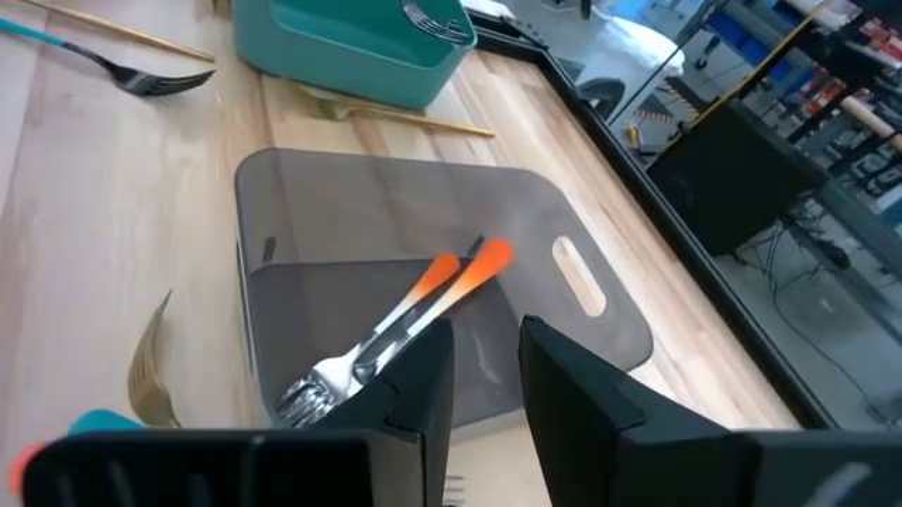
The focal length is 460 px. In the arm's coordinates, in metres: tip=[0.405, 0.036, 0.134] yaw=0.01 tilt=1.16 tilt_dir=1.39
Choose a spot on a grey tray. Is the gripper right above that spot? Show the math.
Grey tray: pixel (422, 241)
Spot straight below the gripper: (344, 502)
Offset right in the image: about 0.029 m
Offset up in the image: about 0.175 m
Image right, in the arm's axes = (cos(yaw), sin(yaw)) = (cos(0.01), sin(0.01)) = (1.000, 0.010)
Image up, in the arm's axes = (-sin(yaw), cos(yaw)) = (-0.010, 1.000)
Move = offset right * image right + offset up * image up = 0.029 * (1.000, 0.010) + 0.175 * (-0.010, 1.000) = (0.027, 0.175) m
New position = tip + move = (0.405, 0.036) + (0.027, 0.175) = (0.432, 0.211) m
Distance to move = sqrt(0.027^2 + 0.175^2) = 0.177 m
Lined up (within 0.02 m)? 0.177 >= 0.02, so no
